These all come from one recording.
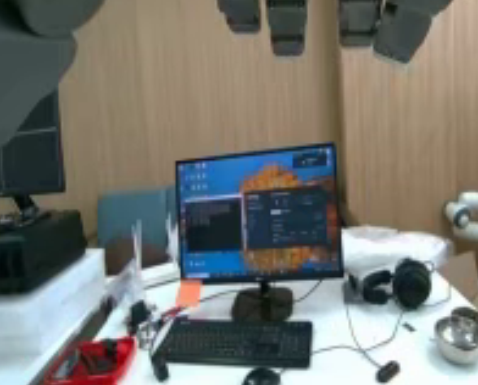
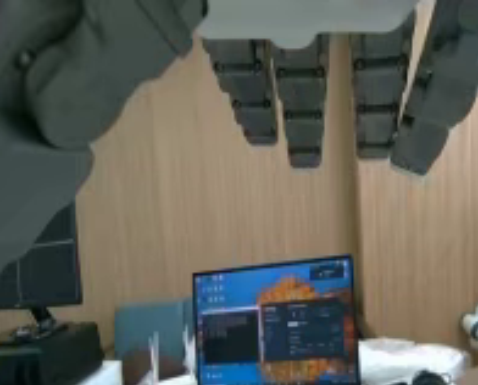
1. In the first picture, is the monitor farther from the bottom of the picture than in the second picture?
yes
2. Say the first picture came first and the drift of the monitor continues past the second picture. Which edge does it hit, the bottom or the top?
the bottom
